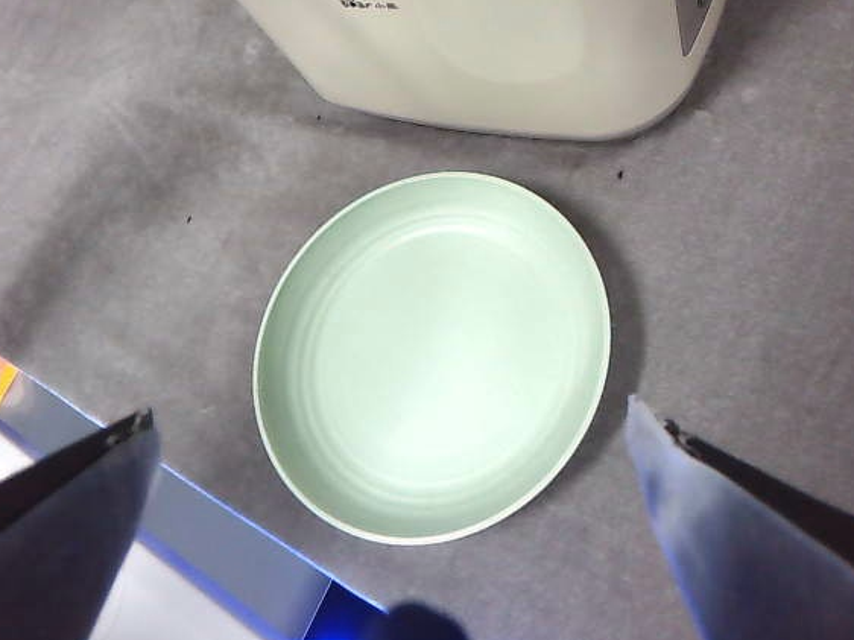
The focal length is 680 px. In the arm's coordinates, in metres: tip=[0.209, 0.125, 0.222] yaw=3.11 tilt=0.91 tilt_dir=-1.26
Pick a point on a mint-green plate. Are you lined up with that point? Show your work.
Mint-green plate: pixel (430, 358)
Going straight down, the gripper lands at: (581, 555)
Offset right in the image: about -0.068 m
Offset up in the image: about 0.102 m
Image right, in the arm's axes = (cos(yaw), sin(yaw)) = (cos(3.11), sin(3.11)) = (-1.000, 0.032)
Image up, in the arm's axes = (-sin(yaw), cos(yaw)) = (-0.032, -1.000)
Move = offset right * image right + offset up * image up = -0.068 * (-1.000, 0.032) + 0.102 * (-0.032, -1.000) = (0.065, -0.104) m
Target = tip + move = (0.209, 0.125) + (0.065, -0.104) = (0.274, 0.021) m
Distance to move = sqrt(0.065^2 + (-0.104)^2) = 0.123 m
Lined up (within 0.02 m)? 0.123 >= 0.02, so no
